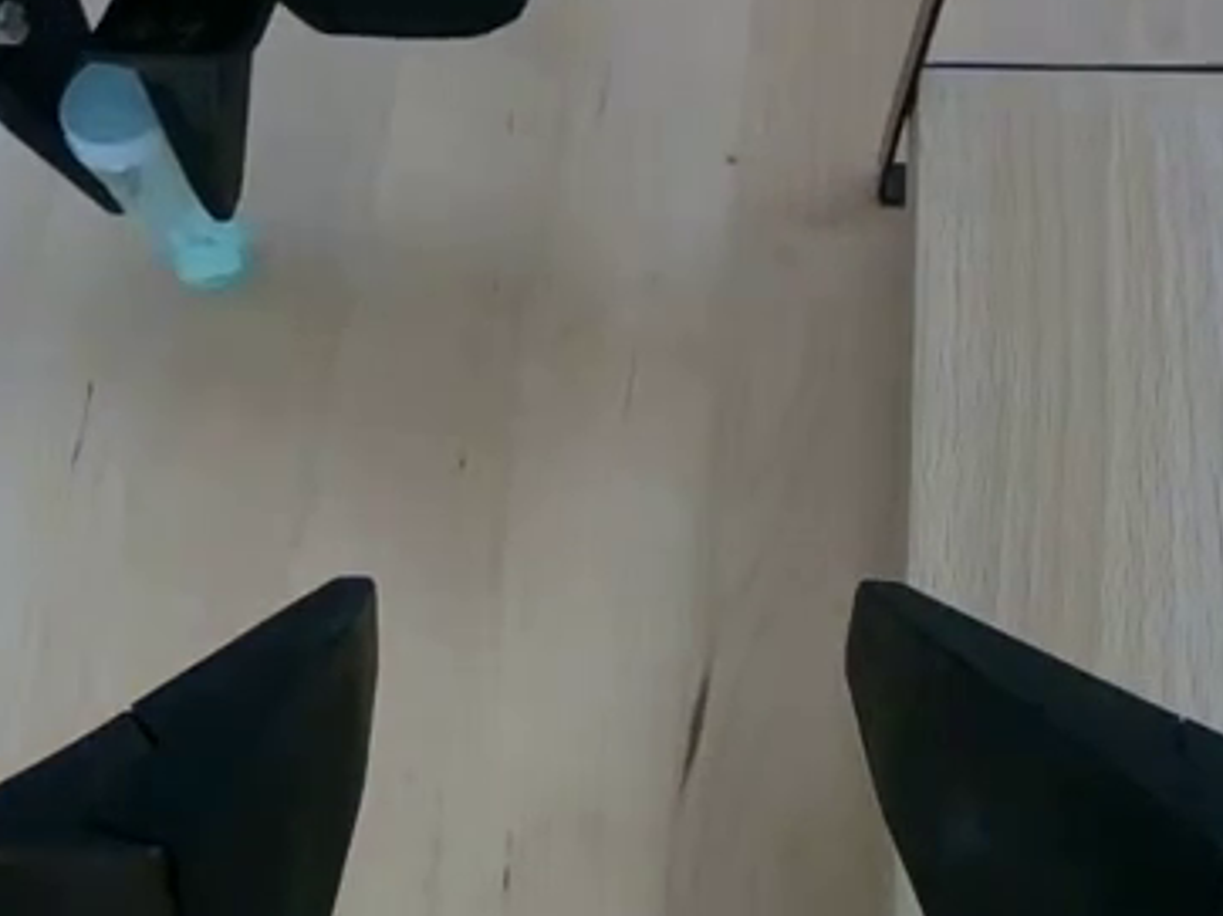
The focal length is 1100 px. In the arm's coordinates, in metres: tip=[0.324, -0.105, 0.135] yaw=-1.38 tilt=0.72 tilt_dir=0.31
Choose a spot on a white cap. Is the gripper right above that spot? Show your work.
White cap: at (109, 119)
Going straight down, the gripper lands at: (632, 774)
Gap right in the image ≈ -0.103 m
Gap up in the image ≈ 0.127 m
Image right, in the arm's axes = (cos(yaw), sin(yaw)) = (cos(-1.38), sin(-1.38)) = (0.190, -0.982)
Image up, in the arm's axes = (-sin(yaw), cos(yaw)) = (0.982, 0.190)
Move = gap right × image right + gap up × image up = -0.103 × (0.190, -0.982) + 0.127 × (0.982, 0.190) = (0.105, 0.125) m
New position = tip + move = (0.324, -0.105) + (0.105, 0.125) = (0.429, 0.020) m
Distance to move = √(0.105² + 0.125²) = 0.163 m
Lined up (within 0.02 m)? 0.163 ≥ 0.02, so no
